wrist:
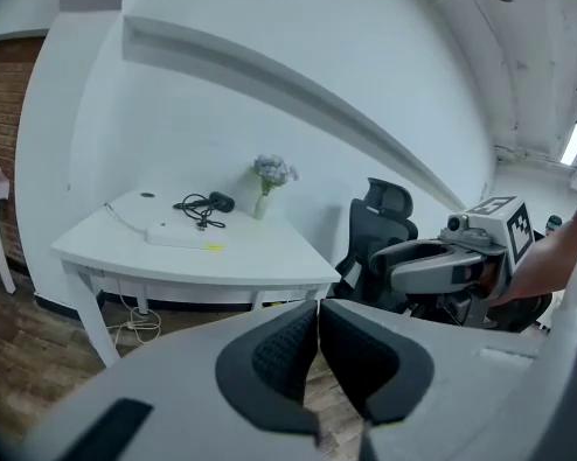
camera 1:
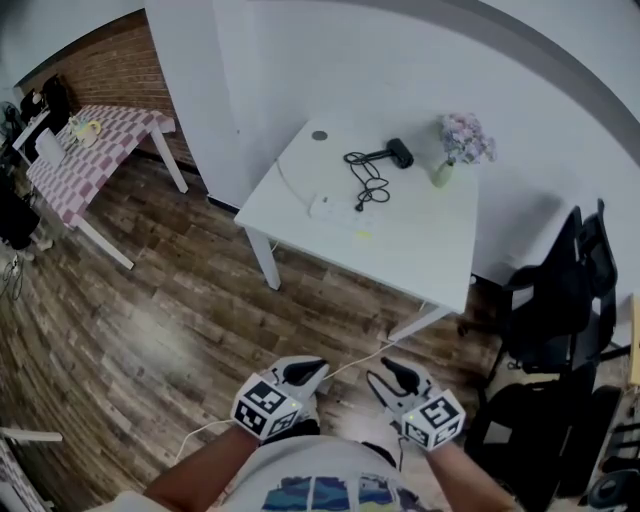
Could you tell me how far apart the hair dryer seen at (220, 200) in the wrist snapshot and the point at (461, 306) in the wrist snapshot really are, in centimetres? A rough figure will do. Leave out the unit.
91

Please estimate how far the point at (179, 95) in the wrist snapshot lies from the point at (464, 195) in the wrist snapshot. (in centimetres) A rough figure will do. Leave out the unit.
333

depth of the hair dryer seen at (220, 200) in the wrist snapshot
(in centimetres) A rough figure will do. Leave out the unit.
84

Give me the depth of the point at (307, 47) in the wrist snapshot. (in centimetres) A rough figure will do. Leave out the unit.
60

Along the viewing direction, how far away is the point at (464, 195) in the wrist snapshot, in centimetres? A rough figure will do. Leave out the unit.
179

